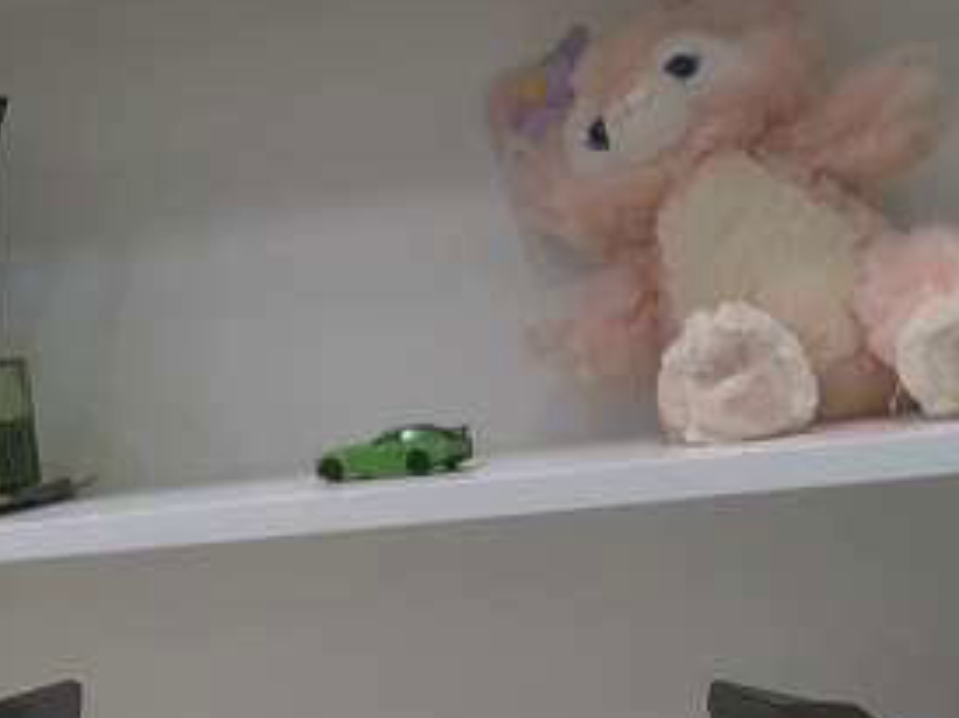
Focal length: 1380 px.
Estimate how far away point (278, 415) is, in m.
0.896
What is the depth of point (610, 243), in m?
0.767
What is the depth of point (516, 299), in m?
0.849
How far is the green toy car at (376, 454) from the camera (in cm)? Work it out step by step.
Actual size: about 8.0 cm
Edges: (318, 460), (475, 445)
Apparent size = sqrt((475 - 318)^2 + (460 - 445)^2) = 158 px
Distance = focal length * actual size / apparent size = 1380 * 8.0 / 158 = 69.9 cm
